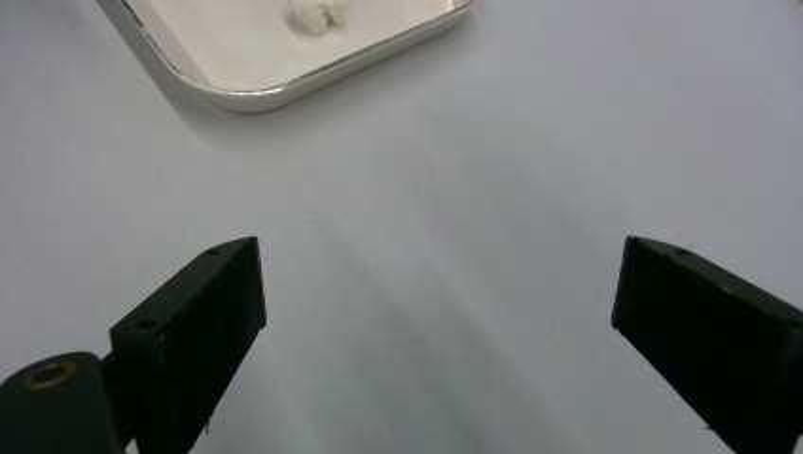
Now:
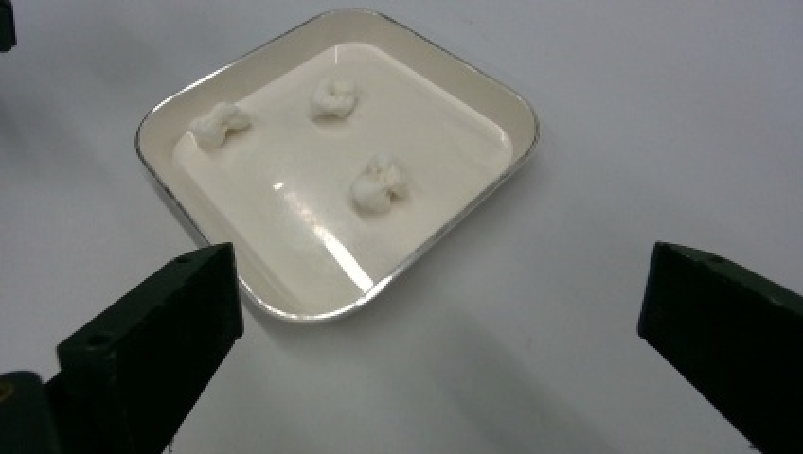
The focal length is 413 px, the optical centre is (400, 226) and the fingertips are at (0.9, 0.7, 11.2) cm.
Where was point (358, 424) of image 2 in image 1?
[256, 202]
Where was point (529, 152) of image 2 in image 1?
[465, 3]
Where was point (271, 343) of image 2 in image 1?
[181, 121]
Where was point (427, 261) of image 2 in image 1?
[349, 86]
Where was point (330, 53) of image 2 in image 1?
out of view
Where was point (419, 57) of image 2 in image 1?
out of view
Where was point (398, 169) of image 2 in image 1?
out of view
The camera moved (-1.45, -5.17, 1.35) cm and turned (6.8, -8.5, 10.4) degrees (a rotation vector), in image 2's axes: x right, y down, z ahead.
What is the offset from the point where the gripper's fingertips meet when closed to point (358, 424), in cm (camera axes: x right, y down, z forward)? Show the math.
In image 1: (256, 202)
Lens distortion: small
With the camera's turn undone = (256, 202) rotated by (-6.8, 8.5, -10.4) degrees = (324, 271)
Parallax in y = 271 − 424 = -153 px
Pixels from centre = 271 − 226 = 45 px
Depth = (focal length × move down − pixels from centre × move ahead) / parallax = (413 × (-5.17) − 45 × 1.35) / (-153) = (-2135.21 − 60.75) / (-153) = -2195.96 / (-153) = 14.4 cm
Right of the camera = (x − centre x) × depth / focal length = (358 − 400) × 14.4 / 413 = -1.5 cm
Down from the camera = (y − centre y) × depth / focal length = (424 − 226) × 14.4 / 413 = 6.9 cm
Offset = (right, down, depth) − fingertips = (-1.5, 6.9, 14.4) − (0.9, 0.7, 11.2) = (-2.4, 6.2, 3.2) cm
Between the fingers? no
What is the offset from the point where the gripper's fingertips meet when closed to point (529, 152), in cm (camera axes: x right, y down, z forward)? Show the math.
In image 1: (465, 3)
Lens distortion: small
With the camera's turn undone = (465, 3) rotated by (-6.8, 8.5, -10.4) degrees = (487, 45)
Parallax in y = 45 − 152 = -107 px
Pixels from centre = 45 − 226 = -181 px
Depth = (focal length × move down − pixels from centre × move ahead) / parallax = (413 × (-5.17) − (-181) × 1.35) / (-107) = (-2135.21 − (-244.35)) / (-107) = -1890.86 / (-107) = 17.7 cm
Right of the camera = (x − centre x) × depth / focal length = (529 − 400) × 17.7 / 413 = 5.5 cm
Down from the camera = (y − centre y) × depth / focal length = (152 − 226) × 17.7 / 413 = -3.2 cm
Offset = (right, down, depth) − fingertips = (5.5, -3.2, 17.7) − (0.9, 0.7, 11.2) = (4.6, -3.9, 6.5) cm
Between the fingers? no
